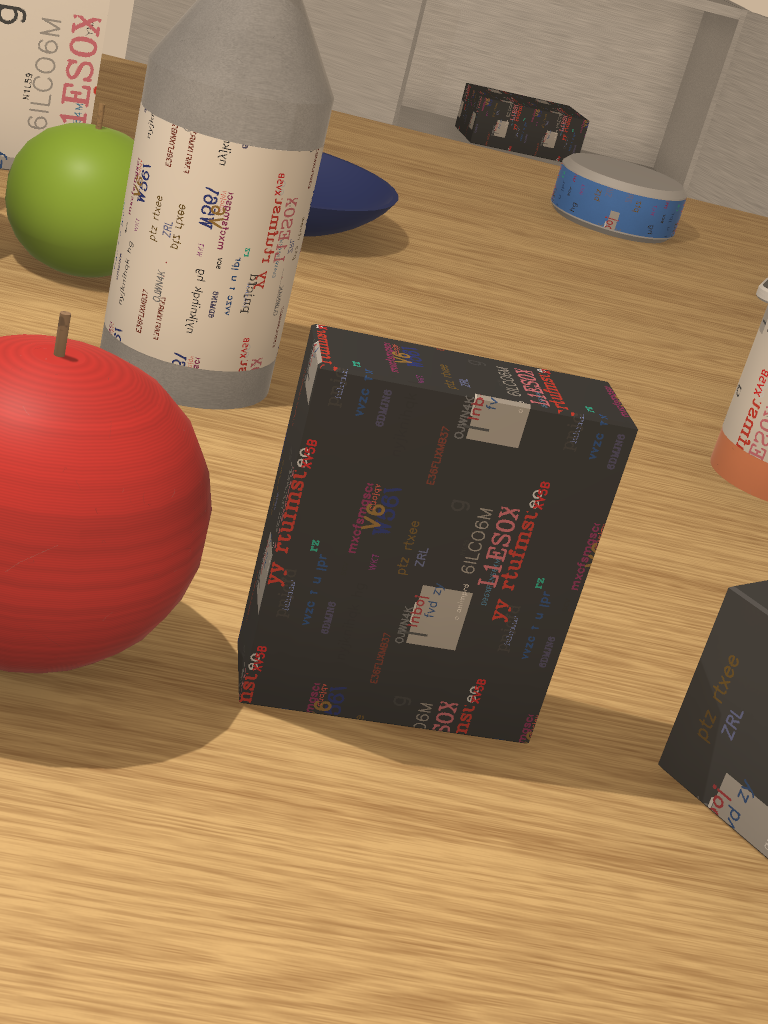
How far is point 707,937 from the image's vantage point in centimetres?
31.9

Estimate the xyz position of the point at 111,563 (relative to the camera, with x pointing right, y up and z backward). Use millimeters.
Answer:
(-59, -11, -311)

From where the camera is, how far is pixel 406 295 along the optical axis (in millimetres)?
697

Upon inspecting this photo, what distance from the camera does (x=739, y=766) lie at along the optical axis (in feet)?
1.163

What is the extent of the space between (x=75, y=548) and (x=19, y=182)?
1.034ft

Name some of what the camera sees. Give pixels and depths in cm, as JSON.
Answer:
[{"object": "box", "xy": [428, 535], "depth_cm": 33.8}]

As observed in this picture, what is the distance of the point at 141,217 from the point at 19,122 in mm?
259

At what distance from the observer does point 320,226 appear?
713mm

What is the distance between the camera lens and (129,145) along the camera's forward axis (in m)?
0.585

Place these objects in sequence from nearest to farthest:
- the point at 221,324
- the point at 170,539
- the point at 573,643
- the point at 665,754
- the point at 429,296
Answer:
the point at 170,539
the point at 665,754
the point at 573,643
the point at 221,324
the point at 429,296

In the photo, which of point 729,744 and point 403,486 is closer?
point 403,486

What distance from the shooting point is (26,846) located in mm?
292

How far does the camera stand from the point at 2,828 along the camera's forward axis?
295mm

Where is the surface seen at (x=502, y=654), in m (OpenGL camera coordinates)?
(0.029, -0.035, -0.356)

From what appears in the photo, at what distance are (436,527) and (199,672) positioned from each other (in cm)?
7.4

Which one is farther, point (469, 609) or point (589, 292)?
point (589, 292)

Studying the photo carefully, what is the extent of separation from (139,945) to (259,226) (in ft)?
0.913

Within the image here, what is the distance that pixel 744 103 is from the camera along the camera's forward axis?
1.814m
